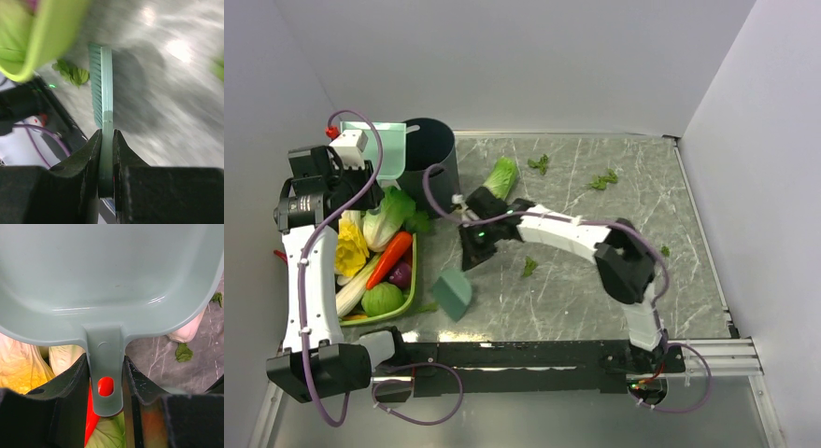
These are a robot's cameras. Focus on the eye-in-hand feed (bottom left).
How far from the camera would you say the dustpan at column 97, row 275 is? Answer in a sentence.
Along the camera's viewing axis, the dustpan at column 97, row 275 is 0.130 metres out.
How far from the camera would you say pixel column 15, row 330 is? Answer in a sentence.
Along the camera's viewing axis, pixel column 15, row 330 is 0.112 metres out.
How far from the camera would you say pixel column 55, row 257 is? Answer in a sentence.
Along the camera's viewing axis, pixel column 55, row 257 is 0.119 metres out.
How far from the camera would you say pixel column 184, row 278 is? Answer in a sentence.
Along the camera's viewing axis, pixel column 184, row 278 is 0.127 metres out.
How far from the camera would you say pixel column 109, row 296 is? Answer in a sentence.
Along the camera's viewing axis, pixel column 109, row 296 is 0.139 metres out.
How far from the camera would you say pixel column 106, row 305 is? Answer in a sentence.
Along the camera's viewing axis, pixel column 106, row 305 is 0.142 metres out.
